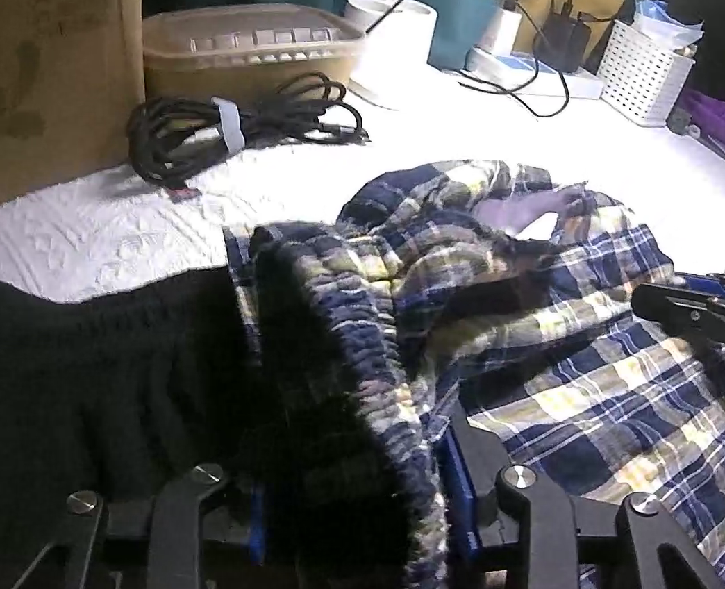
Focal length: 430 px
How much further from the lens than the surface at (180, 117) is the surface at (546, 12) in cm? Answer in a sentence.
How much farther the surface at (546, 12) is than the surface at (180, 117) from the camera: 17.5 cm.

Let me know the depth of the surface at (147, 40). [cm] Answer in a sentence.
Along the camera's viewing axis, the surface at (147, 40) is 21.2 cm out.

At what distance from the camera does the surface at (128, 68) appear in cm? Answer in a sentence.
In camera coordinates, the surface at (128, 68) has a depth of 17.5 cm.

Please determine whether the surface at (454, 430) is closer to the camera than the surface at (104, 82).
Yes

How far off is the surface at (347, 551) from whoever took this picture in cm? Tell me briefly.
The surface at (347, 551) is at a depth of 7.9 cm.

